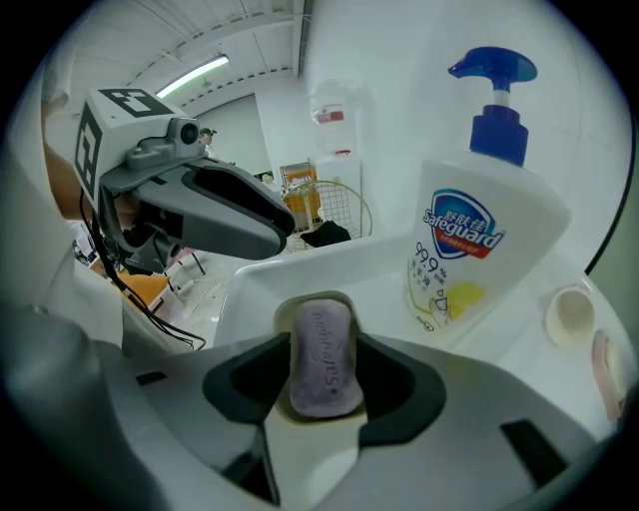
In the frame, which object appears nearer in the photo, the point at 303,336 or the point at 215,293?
the point at 303,336

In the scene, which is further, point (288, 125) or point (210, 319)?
point (288, 125)

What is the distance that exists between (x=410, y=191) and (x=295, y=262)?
0.570 m

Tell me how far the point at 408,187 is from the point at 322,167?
591 millimetres

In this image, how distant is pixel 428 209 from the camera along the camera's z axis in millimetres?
76

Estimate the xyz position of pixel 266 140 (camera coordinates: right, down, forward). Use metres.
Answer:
(-1.231, -2.633, 2.712)

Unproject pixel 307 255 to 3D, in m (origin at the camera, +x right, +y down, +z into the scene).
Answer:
(-0.018, -0.005, 0.185)

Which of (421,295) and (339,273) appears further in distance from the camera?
(339,273)

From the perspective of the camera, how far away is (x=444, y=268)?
72 millimetres

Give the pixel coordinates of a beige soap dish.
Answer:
(284, 318)

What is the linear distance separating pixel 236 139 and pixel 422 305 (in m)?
4.267

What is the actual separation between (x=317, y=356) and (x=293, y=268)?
0.368 feet

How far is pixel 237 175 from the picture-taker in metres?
0.109

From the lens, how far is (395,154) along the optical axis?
524mm

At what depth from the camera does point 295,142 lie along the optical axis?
2825mm

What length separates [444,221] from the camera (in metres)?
0.066

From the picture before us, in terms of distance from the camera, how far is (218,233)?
76mm

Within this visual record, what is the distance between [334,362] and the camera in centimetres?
8.6
